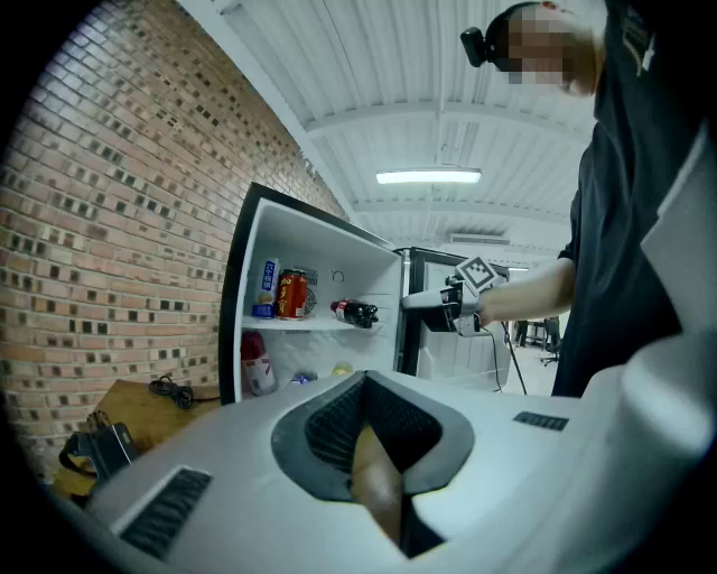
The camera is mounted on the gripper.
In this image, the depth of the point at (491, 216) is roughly 2.73 meters.
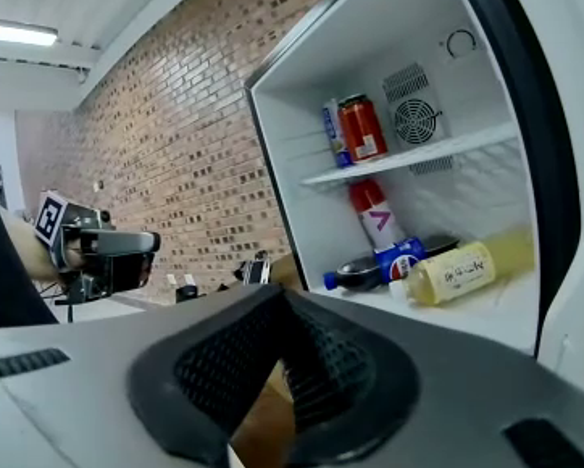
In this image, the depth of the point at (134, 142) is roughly 1.95 meters.
